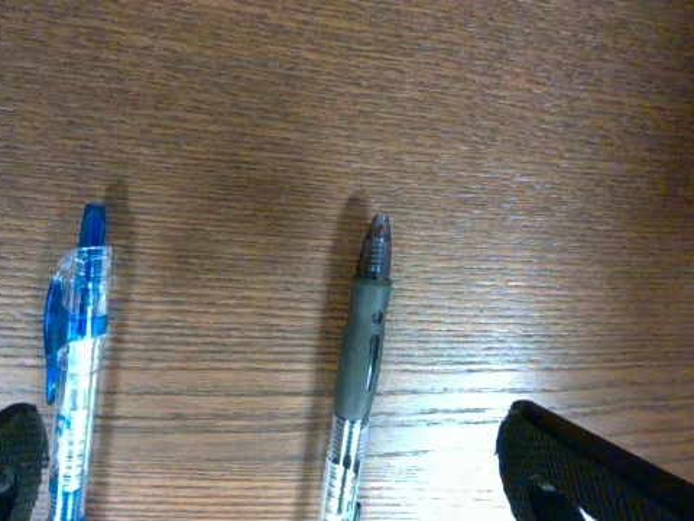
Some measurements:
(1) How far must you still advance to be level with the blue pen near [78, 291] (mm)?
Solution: 31 mm.
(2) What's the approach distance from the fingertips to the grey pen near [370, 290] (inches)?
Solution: 1.5 in.
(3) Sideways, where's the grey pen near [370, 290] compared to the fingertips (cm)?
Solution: 2.5 cm right.
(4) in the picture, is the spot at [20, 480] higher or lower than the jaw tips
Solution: Lower.
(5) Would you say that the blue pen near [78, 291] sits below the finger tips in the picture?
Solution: No.
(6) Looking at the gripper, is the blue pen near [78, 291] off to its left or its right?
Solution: Left.
